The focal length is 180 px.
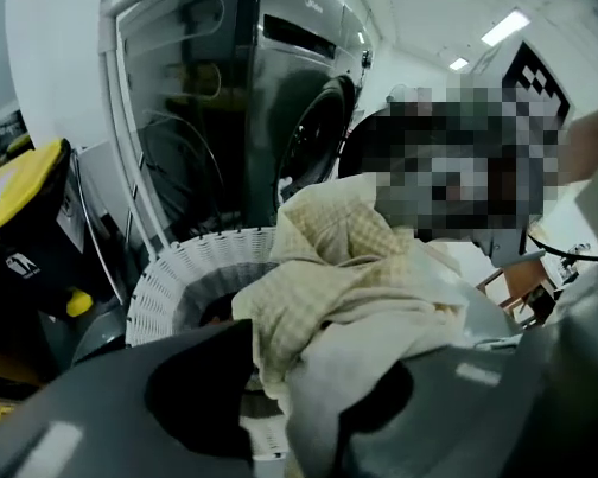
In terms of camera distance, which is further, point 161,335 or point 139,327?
point 161,335

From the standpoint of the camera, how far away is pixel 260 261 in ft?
1.446

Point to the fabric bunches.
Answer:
(355, 271)

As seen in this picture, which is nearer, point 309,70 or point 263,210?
point 309,70

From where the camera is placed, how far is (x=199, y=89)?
197 mm

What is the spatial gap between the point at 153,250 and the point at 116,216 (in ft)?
0.782

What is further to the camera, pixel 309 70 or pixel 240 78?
pixel 309 70

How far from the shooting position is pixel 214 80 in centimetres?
17.7

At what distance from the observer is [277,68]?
0.176m

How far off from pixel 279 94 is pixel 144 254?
78.8 cm

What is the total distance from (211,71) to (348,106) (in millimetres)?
466

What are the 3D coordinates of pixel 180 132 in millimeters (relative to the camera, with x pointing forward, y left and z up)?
(279, 233, 217)

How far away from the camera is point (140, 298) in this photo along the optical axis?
22.2 centimetres

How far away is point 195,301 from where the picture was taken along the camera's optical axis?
0.413m

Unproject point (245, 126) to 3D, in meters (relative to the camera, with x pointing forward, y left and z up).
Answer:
(0.209, 0.070, 0.153)

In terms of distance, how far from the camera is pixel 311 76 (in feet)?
0.775

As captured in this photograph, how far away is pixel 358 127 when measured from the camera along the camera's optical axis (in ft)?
1.826

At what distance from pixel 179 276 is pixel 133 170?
0.251 m
